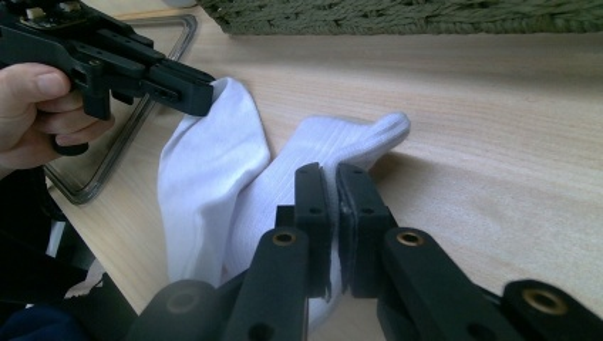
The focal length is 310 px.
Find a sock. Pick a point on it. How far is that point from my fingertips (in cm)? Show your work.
Where the fingertips would meet: at (325, 187), depth ~ 11.2 cm
Sock: at (216, 152), depth ~ 19.4 cm
Forward = object depth - fingertip depth = 19.4 - 11.2 = 8.2 cm
Right of the fingertips ~ -6.1 cm
Down from the fingertips ~ -1.7 cm
Distance = sqrt(forward**2 + right**2 + down**2) = sqrt(8.2**2 + (-6.1)**2 + (-1.7)**2) = 10.4 cm
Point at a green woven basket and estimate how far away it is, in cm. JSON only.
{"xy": [245, 17], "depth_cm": 21.4}
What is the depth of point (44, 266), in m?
0.447
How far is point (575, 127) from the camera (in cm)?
10.4
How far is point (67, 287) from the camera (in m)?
0.464
